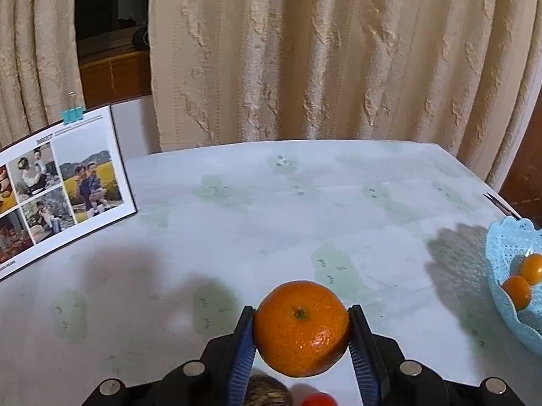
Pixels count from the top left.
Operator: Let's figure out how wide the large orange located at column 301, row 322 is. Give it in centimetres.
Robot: Somewhere near 3.5 centimetres.
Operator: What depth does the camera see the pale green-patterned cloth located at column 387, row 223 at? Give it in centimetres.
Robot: It's 35.2 centimetres away.
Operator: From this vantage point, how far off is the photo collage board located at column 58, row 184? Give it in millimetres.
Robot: The photo collage board located at column 58, row 184 sits about 241 millimetres away.
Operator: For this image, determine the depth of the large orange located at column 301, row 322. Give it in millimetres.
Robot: Close to 100 millimetres.
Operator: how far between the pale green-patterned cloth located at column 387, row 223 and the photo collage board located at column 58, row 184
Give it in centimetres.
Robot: About 40.6 centimetres apart.
